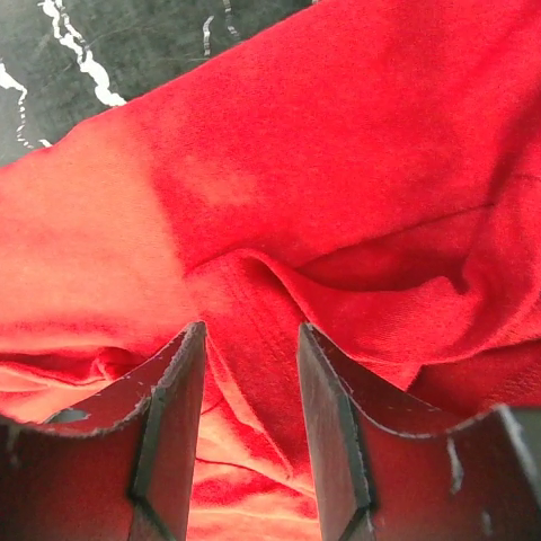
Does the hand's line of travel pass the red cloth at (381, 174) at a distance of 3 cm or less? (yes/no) no
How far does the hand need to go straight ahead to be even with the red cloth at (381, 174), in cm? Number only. 4.3
